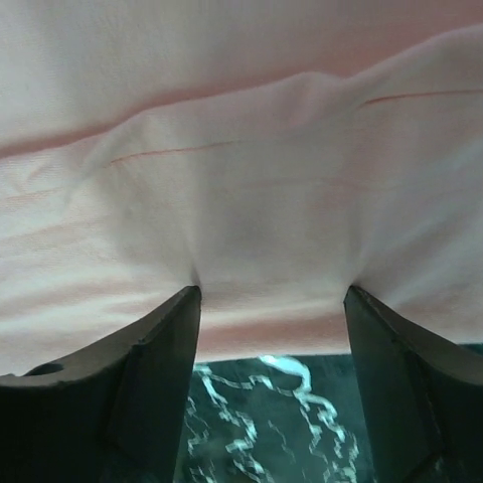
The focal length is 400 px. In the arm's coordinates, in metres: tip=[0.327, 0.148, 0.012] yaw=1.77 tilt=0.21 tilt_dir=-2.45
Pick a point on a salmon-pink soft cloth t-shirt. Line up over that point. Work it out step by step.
Salmon-pink soft cloth t-shirt: pixel (280, 153)
Going straight down, the gripper lands at: (272, 291)
Error right in the picture ≈ 0.002 m
Error up in the picture ≈ 0.058 m
Picture right, in the arm's axes = (cos(yaw), sin(yaw)) = (cos(1.77), sin(1.77)) = (-0.198, 0.980)
Picture up, in the arm's axes = (-sin(yaw), cos(yaw)) = (-0.980, -0.198)
Move = error right · picture right + error up · picture up = 0.002 · (-0.198, 0.980) + 0.058 · (-0.980, -0.198) = (-0.057, -0.010) m
Target = tip + move = (0.327, 0.148) + (-0.057, -0.010) = (0.270, 0.138) m
Distance to move = √((-0.057)² + (-0.010)²) = 0.058 m
Already lined up (within 0.02 m)? 0.058 ≥ 0.02, so no
